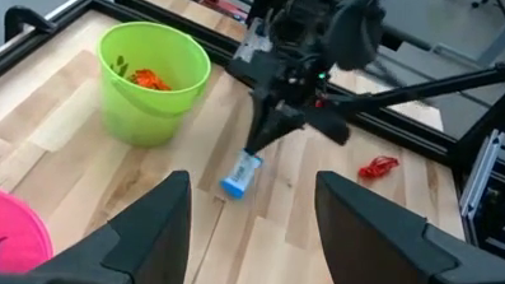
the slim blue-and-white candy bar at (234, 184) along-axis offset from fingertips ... 38.1 centimeters
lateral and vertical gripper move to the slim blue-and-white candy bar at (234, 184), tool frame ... right by 1.1 centimeters, down by 21.3 centimeters
